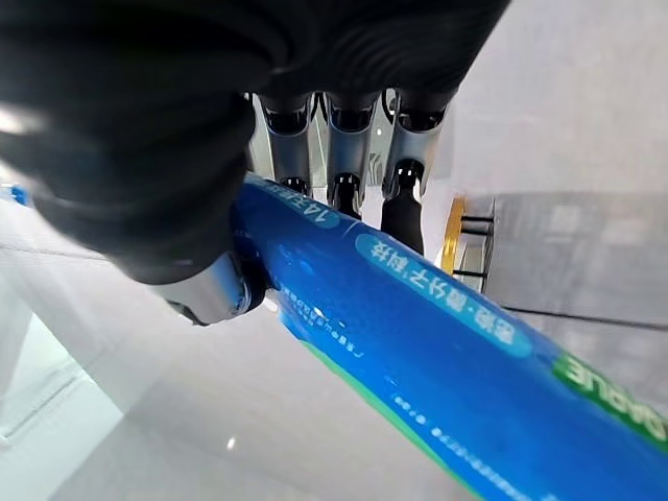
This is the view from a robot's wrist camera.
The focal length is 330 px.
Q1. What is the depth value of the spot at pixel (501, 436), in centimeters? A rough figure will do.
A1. 8 centimeters

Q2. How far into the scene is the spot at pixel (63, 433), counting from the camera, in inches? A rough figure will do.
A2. 64 inches

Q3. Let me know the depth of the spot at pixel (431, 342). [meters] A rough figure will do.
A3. 0.09 meters

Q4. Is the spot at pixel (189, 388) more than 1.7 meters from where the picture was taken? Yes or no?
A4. no

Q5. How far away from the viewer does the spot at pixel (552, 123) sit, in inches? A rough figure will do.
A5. 15 inches

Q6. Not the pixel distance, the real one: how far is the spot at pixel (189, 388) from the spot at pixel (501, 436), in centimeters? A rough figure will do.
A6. 123 centimeters

